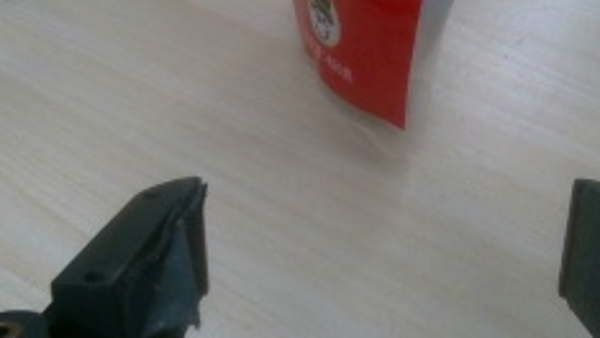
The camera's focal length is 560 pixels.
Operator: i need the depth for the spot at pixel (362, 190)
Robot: ~0.186 metres
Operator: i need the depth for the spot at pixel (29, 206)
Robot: ~0.182 metres
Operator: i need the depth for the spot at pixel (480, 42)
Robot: ~0.243 metres
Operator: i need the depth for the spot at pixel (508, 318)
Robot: ~0.154 metres
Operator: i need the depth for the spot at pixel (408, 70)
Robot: ~0.177 metres
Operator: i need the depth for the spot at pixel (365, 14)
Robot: ~0.170 metres
